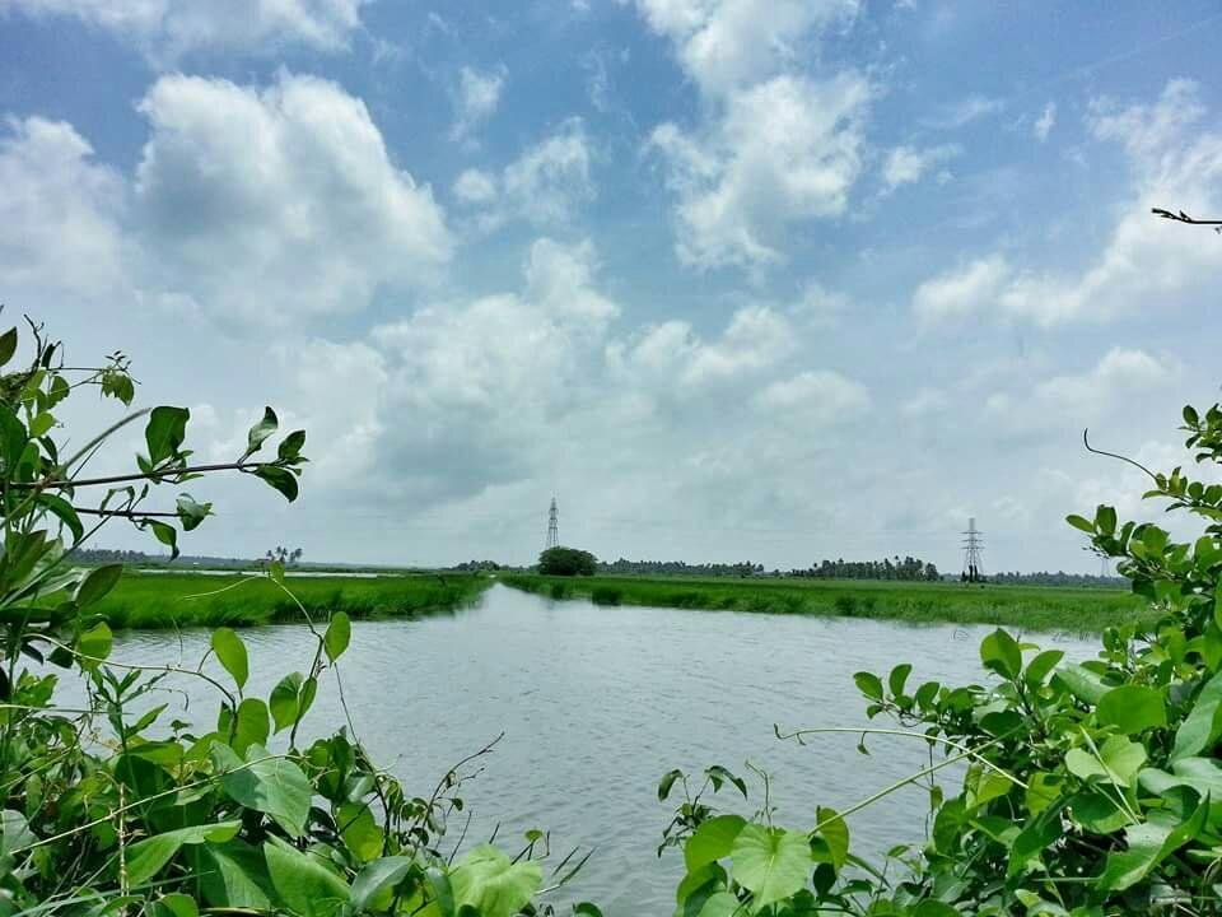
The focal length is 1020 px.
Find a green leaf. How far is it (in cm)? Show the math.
Pixel: (169, 846)
Edge pixels: (127, 867), (239, 822)
Size in pixels = √((239 − 127)² + (867 − 822)²) = 121 px
True size ≈ 9.2 cm
Distance from the camera = focal length × true size ÷ size in pixels = 1020 × 9.2 ÷ 121 = 77.6 cm
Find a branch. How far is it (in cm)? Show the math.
Pixel: (144, 475)
Edge pixels: (9, 485), (274, 462)
Size in pixels = √((274 − 9)² + (485 − 462)²) = 266 px
True size ≈ 27.5 cm
Distance from the camera = focal length × true size ÷ size in pixels = 1020 × 27.5 ÷ 266 = 105.5 cm
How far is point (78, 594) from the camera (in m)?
0.95
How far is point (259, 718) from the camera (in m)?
0.96
